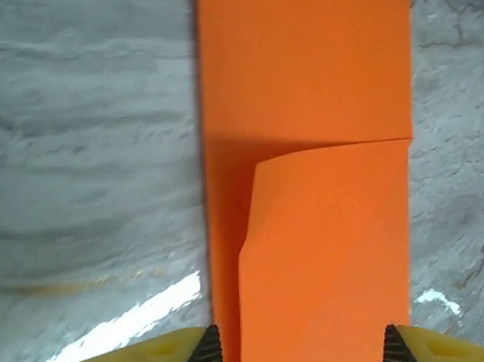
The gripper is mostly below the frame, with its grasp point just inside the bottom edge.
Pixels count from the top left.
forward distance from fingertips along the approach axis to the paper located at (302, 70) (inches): 3.4
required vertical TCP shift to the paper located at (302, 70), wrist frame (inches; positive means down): -1.5
